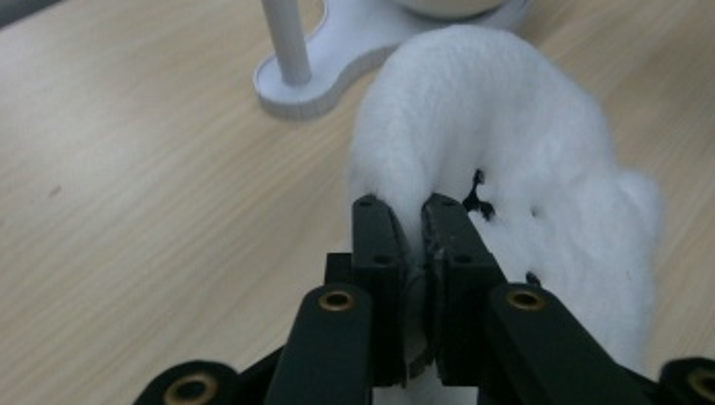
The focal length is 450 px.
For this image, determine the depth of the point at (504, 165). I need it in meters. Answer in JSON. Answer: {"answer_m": 0.165}
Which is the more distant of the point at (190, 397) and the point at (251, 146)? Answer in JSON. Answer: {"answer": "point at (251, 146)"}
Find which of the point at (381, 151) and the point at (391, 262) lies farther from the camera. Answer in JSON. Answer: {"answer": "point at (381, 151)"}
